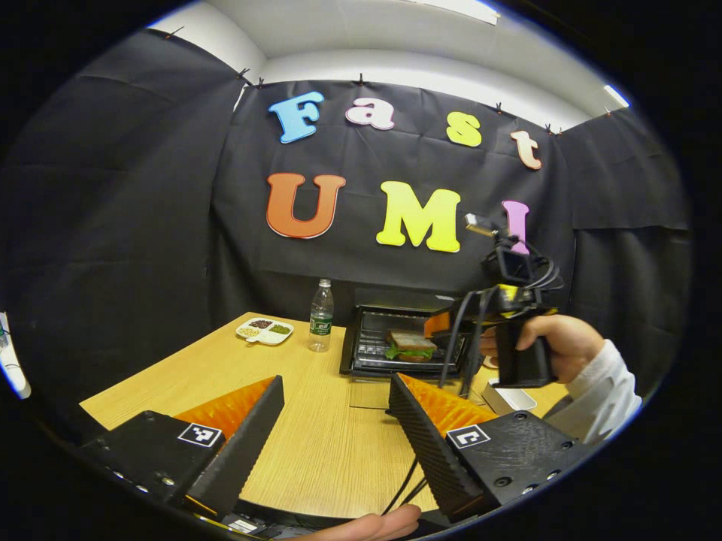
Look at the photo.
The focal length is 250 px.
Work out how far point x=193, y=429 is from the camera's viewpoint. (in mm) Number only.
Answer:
55
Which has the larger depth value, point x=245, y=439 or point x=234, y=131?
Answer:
point x=234, y=131
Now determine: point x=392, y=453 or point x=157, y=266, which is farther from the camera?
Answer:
point x=157, y=266
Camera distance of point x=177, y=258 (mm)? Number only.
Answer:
649
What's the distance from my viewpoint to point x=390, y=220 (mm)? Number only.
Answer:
881
